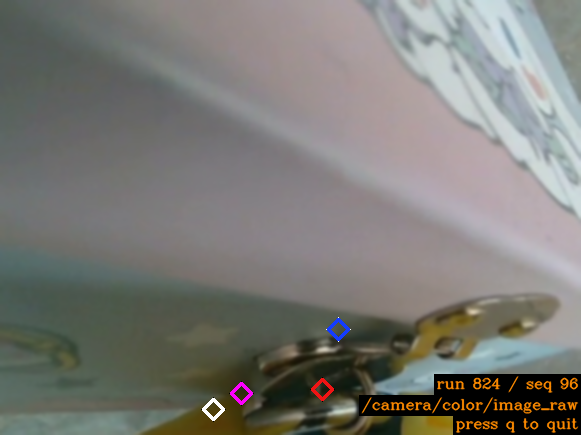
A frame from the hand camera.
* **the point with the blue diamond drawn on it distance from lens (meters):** 0.07
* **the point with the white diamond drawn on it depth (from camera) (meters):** 0.09
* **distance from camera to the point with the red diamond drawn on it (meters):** 0.07
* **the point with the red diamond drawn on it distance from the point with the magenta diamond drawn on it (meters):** 0.02
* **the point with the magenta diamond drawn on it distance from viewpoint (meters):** 0.09
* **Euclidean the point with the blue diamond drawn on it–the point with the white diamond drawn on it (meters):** 0.03
